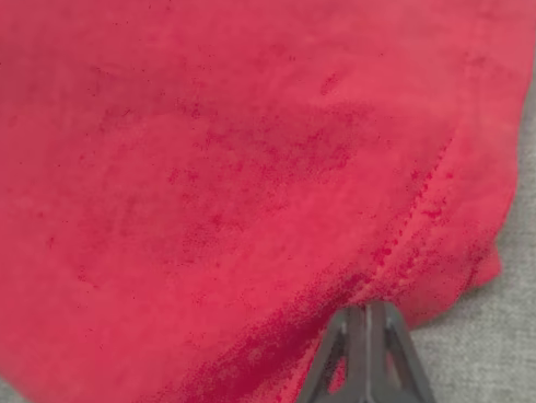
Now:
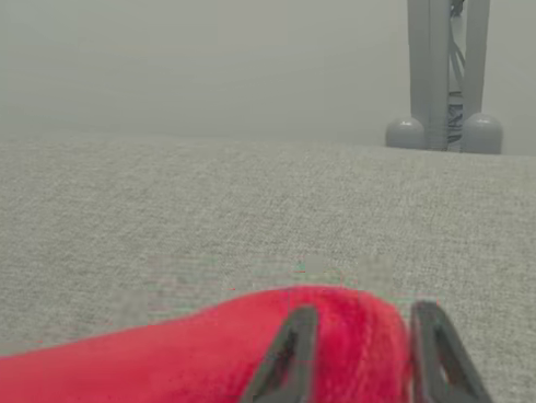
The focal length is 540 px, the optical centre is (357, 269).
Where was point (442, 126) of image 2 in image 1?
out of view
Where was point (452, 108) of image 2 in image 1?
out of view
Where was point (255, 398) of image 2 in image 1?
on the gripper
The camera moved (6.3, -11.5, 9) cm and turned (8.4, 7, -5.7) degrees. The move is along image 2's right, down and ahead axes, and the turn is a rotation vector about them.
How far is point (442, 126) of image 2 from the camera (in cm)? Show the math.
Same point in image 1: out of view, so can't triangulate
Depth ~ 52.9 cm
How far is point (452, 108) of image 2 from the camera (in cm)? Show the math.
Same point in image 1: out of view, so can't triangulate
Depth ~ 52.1 cm
